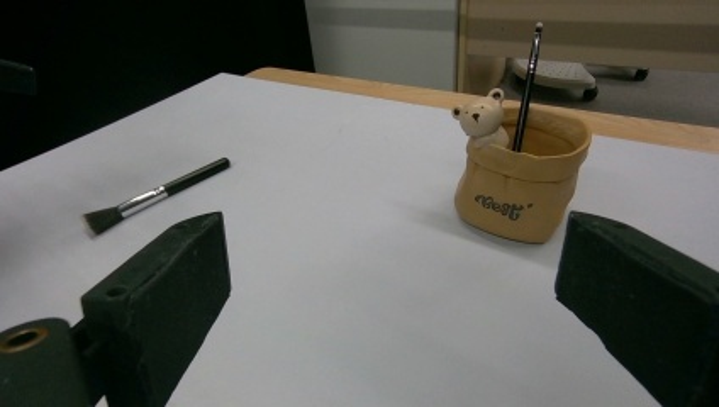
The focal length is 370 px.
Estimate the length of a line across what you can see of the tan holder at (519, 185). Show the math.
True span ≈ 9.8 cm
Edges: (498, 236), (541, 109)
Span in pixels = √((541 - 498)² + (236 - 109)²) = 134 px
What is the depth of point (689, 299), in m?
0.062
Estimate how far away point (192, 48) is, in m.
1.231
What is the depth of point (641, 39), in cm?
113.2
